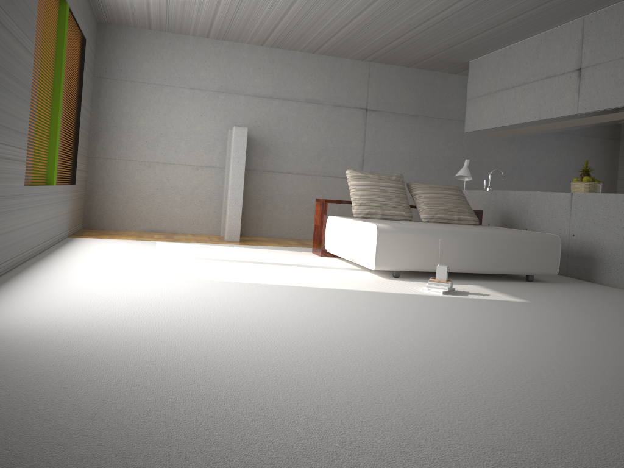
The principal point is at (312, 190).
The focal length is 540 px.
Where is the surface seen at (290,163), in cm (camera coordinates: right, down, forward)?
(-36, -46, 903)

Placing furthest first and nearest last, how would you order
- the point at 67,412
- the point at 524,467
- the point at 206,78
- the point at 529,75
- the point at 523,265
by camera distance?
the point at 206,78, the point at 529,75, the point at 523,265, the point at 67,412, the point at 524,467

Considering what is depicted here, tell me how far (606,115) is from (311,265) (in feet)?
13.1

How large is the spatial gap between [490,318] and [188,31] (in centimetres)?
650

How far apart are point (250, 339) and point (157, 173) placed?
615cm

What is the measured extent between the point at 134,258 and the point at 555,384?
413cm

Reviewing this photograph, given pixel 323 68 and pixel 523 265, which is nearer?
pixel 523 265

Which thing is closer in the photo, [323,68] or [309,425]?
[309,425]

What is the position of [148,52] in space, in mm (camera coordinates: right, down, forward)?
(-2548, -2162, 8390)

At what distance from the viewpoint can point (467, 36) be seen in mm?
7583

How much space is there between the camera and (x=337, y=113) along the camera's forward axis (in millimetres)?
9238

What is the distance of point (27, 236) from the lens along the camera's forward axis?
466 centimetres

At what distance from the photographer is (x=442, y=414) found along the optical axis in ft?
6.43

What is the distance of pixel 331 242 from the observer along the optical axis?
6.42 meters

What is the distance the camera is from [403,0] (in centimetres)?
640

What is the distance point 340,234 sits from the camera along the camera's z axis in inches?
241

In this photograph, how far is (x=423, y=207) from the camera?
22.0 feet

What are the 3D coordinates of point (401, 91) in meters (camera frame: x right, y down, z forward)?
(1.60, -1.77, 9.57)

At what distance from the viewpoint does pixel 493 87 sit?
26.9ft

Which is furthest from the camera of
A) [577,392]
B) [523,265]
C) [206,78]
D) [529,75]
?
[206,78]

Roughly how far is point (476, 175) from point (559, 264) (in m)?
4.41

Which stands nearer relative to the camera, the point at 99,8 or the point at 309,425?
the point at 309,425

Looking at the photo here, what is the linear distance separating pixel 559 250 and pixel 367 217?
213 centimetres
